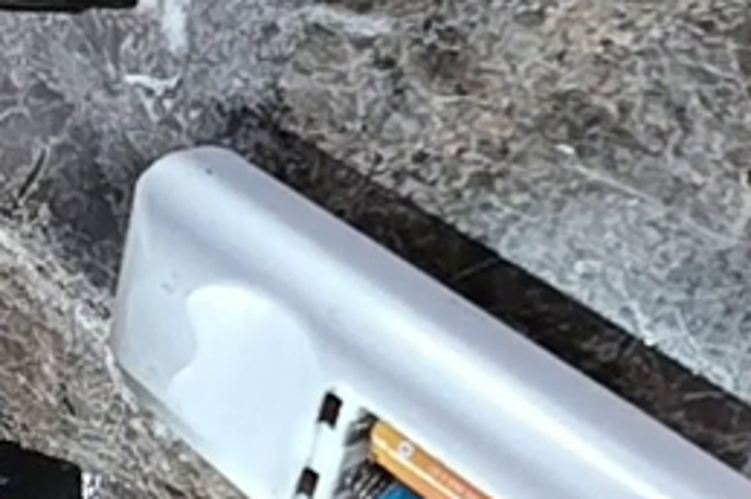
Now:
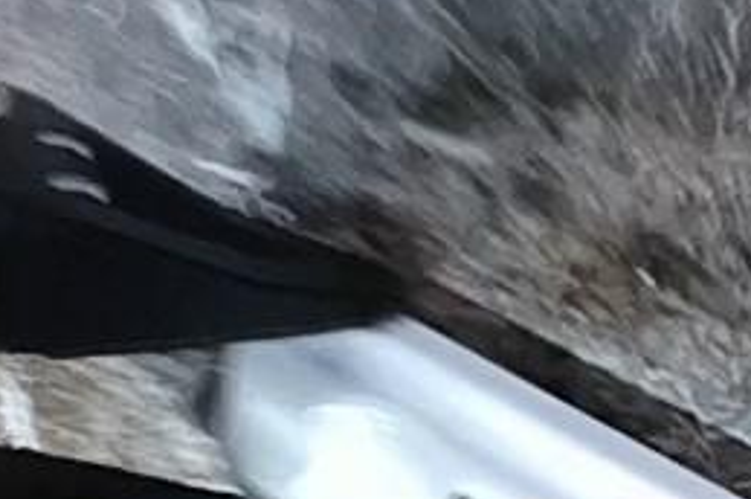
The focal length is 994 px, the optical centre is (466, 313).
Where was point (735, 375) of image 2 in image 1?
[673, 259]
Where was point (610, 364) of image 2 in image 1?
[531, 256]
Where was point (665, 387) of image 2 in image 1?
[595, 279]
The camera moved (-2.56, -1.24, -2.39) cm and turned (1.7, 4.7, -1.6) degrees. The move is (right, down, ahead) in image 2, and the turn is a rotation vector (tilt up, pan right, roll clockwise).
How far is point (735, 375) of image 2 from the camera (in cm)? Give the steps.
Match in image 1: (673, 259)
Lens distortion: small
Without the rotation = (673, 259) rotated by (-1.7, -4.7, 1.6) degrees = (590, 294)
Disparity in x = 590 - 735 = -145 px
Pixels from centre = 590 - 466 = 124 px
Depth = (focal length * move right - pixels from centre * move ahead) / disparity = (994 * (-2.56) - 124 * (-2.39)) / (-145) = (-2544.64 - (-296.36)) / (-145) = -2248.28 / (-145) = 15.5 cm
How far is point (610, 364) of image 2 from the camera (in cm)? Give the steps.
Match in image 1: (531, 256)
Lens distortion: small
Without the rotation = (531, 256) rotated by (-1.7, -4.7, 1.6) degrees = (450, 286)
Disparity in x = 450 - 610 = -160 px
Pixels from centre = 450 - 466 = -16 px
Depth = (focal length * move right - pixels from centre * move ahead) / disparity = (994 * (-2.56) - (-16) * (-2.39)) / (-160) = (-2544.64 - 38.24) / (-160) = -2582.88 / (-160) = 16.1 cm
